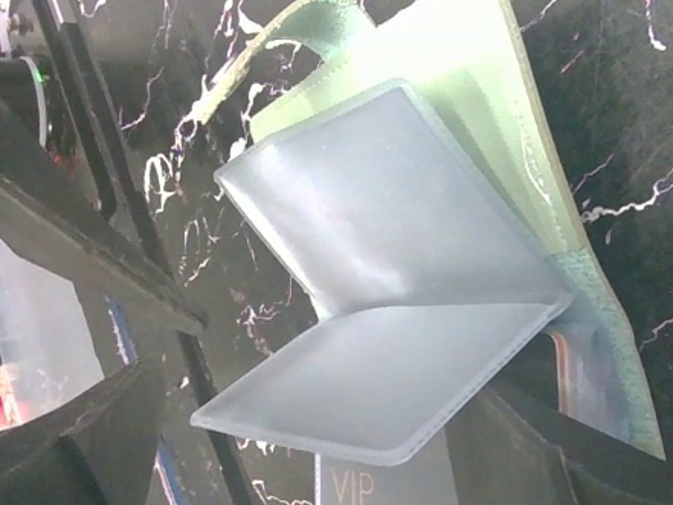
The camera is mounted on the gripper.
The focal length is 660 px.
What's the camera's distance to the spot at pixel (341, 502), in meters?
Roughly 0.192m.
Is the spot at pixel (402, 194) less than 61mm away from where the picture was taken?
no
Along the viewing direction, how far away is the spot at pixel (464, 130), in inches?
5.3in from the camera.
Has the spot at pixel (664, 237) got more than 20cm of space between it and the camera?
no
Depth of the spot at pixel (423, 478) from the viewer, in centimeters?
Roughly 17.0cm from the viewpoint.
